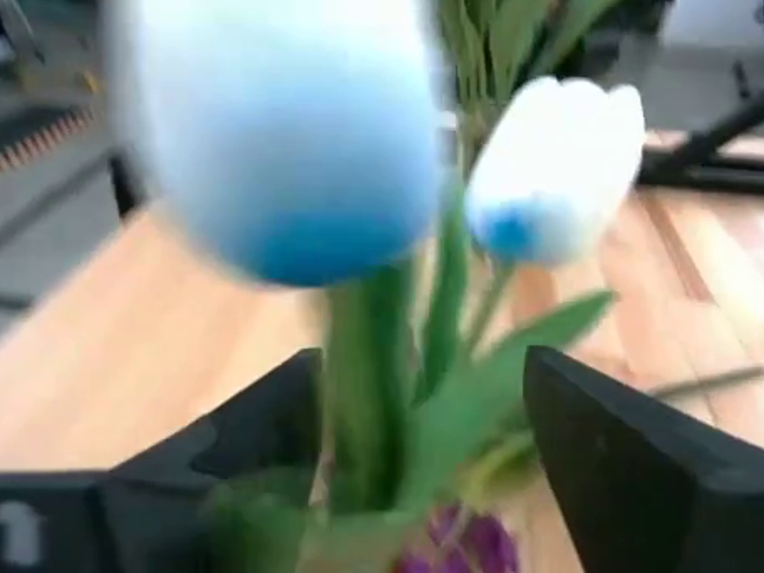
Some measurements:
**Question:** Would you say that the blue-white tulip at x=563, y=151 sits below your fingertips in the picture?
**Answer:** No

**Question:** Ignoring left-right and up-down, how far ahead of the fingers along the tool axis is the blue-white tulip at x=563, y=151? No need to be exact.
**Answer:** 3 centimeters

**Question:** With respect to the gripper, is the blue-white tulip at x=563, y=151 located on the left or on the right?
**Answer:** Right

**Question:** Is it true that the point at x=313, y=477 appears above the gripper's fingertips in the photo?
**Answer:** No

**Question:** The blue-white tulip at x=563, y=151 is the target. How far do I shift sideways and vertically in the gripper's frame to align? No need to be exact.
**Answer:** 3 centimeters to the right and 4 centimeters up

